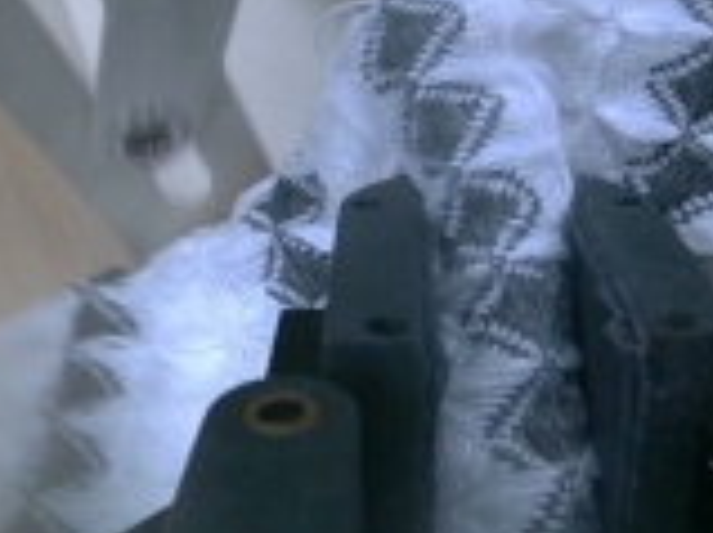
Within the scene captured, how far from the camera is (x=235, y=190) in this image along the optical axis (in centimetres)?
11.8

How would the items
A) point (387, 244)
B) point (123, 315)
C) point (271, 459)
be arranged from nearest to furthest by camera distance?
point (271, 459) → point (387, 244) → point (123, 315)

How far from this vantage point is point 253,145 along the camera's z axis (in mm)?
109

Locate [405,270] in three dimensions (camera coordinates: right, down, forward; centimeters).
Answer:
(0.4, 0.0, 8.2)

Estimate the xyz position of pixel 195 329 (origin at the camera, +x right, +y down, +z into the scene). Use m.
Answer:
(-0.017, 0.006, 0.104)

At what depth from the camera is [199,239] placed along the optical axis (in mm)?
112

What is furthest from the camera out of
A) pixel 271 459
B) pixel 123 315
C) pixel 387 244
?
pixel 123 315

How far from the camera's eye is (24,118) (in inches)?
4.27

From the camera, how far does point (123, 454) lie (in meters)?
0.10

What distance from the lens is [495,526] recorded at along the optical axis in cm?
8.1

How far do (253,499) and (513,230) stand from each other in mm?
38

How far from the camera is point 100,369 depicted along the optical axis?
0.10 m

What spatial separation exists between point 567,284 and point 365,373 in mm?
24

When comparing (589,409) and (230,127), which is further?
(230,127)

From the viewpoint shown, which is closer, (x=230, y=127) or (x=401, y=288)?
(x=401, y=288)

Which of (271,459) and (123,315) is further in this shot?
(123,315)

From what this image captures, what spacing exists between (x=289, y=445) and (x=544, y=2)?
0.176 ft

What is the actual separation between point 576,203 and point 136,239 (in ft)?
0.18

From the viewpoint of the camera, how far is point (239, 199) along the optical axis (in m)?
0.12

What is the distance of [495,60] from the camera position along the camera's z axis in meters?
0.10

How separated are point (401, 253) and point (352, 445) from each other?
2.3 cm

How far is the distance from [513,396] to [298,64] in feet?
0.33

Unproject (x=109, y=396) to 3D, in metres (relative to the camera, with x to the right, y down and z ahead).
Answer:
(-0.025, 0.013, 0.101)
